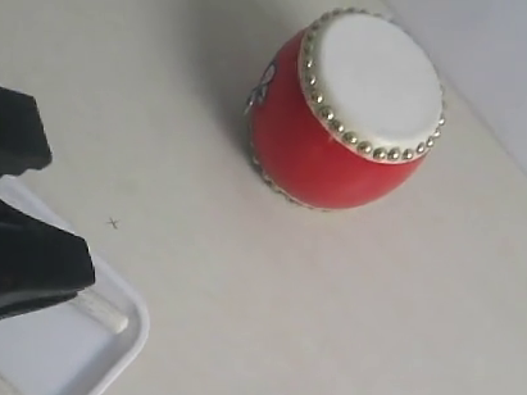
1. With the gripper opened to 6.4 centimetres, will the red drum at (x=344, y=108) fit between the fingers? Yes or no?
no
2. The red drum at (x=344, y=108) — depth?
around 42.8 centimetres
